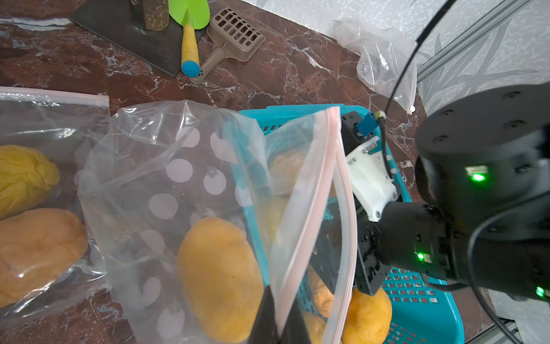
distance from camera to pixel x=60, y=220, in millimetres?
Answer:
191 millimetres
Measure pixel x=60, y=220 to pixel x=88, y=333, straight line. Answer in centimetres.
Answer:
11.1 centimetres
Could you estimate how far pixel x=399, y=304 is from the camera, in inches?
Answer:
13.1 inches
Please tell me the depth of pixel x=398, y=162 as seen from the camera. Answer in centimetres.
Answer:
52.1 centimetres
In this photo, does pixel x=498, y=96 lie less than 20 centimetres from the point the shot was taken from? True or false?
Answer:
true
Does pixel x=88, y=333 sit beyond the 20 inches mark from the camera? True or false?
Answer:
false
